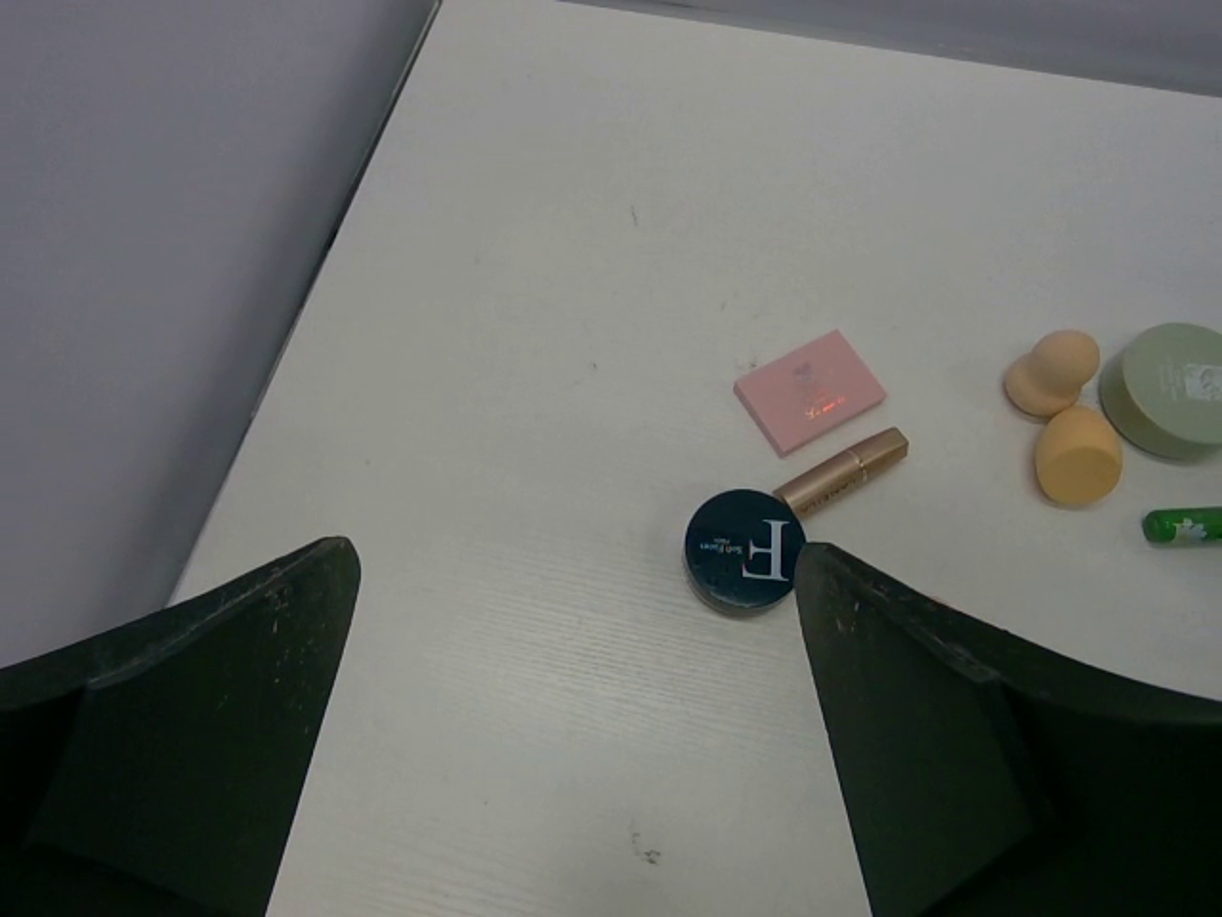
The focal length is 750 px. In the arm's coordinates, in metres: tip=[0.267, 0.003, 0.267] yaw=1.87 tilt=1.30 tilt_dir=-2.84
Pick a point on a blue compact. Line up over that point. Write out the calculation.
Blue compact: pixel (741, 551)
Spot straight below the gripper: (604, 702)
Error right in the picture ≈ 0.071 m
Error up in the picture ≈ 0.072 m
Picture right, in the arm's axes = (cos(yaw), sin(yaw)) = (cos(1.87), sin(1.87)) = (-0.295, 0.956)
Picture up, in the arm's axes = (-sin(yaw), cos(yaw)) = (-0.956, -0.295)
Move = error right × picture right + error up × picture up = 0.071 × (-0.295, 0.956) + 0.072 × (-0.956, -0.295) = (-0.090, 0.047) m
Target = tip + move = (0.267, 0.003) + (-0.090, 0.047) = (0.177, 0.050) m
Distance to move = √((-0.090)² + 0.047²) = 0.102 m
Lined up before moving (within 0.02 m)? 0.102 ≥ 0.02, so no
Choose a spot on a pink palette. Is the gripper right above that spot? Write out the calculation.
Pink palette: pixel (810, 390)
Spot straight below the gripper: (604, 702)
Error right in the picture ≈ 0.121 m
Error up in the picture ≈ 0.173 m
Picture right, in the arm's axes = (cos(yaw), sin(yaw)) = (cos(1.87), sin(1.87)) = (-0.295, 0.956)
Picture up, in the arm's axes = (-sin(yaw), cos(yaw)) = (-0.956, -0.295)
Move = error right × picture right + error up × picture up = 0.121 × (-0.295, 0.956) + 0.173 × (-0.956, -0.295) = (-0.201, 0.065) m
Target = tip + move = (0.267, 0.003) + (-0.201, 0.065) = (0.066, 0.068) m
Distance to move = √((-0.201)² + 0.065²) = 0.211 m
Lined up (within 0.02 m)? 0.211 ≥ 0.02, so no
